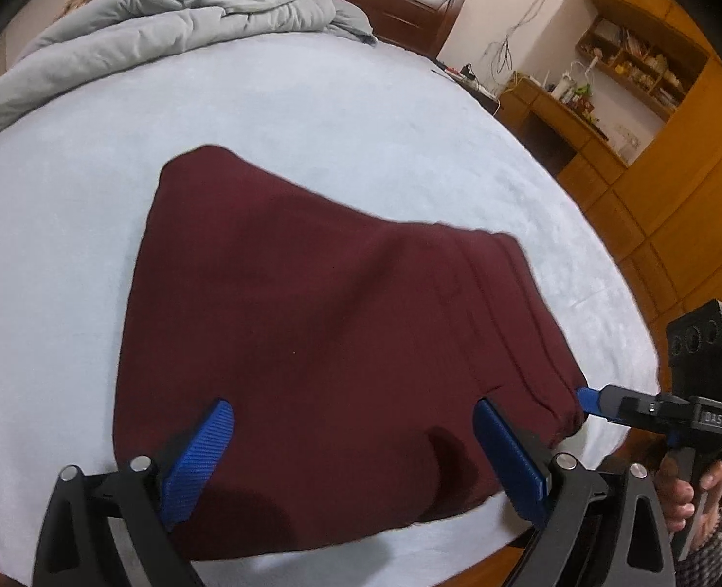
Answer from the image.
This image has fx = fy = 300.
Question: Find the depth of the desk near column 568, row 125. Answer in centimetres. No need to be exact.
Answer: It's roughly 130 centimetres from the lens.

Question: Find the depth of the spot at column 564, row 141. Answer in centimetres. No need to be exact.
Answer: It's roughly 139 centimetres from the lens.

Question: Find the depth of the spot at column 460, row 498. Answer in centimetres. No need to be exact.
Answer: It's roughly 11 centimetres from the lens.

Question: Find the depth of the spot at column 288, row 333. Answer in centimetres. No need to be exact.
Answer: It's roughly 13 centimetres from the lens.

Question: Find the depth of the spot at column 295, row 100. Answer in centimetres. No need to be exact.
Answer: It's roughly 41 centimetres from the lens.

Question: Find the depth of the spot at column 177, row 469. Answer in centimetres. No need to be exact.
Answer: It's roughly 6 centimetres from the lens.

